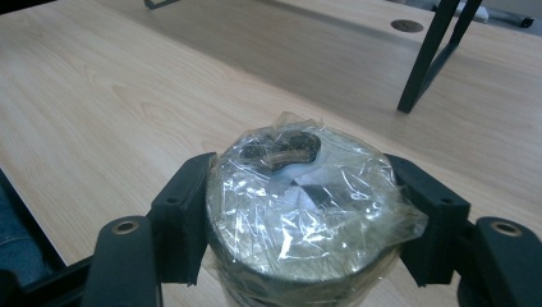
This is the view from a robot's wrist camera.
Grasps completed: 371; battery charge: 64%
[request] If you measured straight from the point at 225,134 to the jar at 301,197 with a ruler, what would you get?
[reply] 249 millimeters
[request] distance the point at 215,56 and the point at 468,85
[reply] 373 millimeters
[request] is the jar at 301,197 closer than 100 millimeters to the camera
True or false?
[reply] True
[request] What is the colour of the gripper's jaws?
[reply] The gripper's jaws are black.
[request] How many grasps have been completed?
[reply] A total of 371 grasps have been completed.
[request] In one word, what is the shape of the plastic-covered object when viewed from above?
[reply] Round
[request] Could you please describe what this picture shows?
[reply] The picture shows a gripper around an object covered in clear plastic wrapping, above a table with a wood-grain surface.
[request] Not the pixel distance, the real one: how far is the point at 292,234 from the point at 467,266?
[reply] 43 millimeters
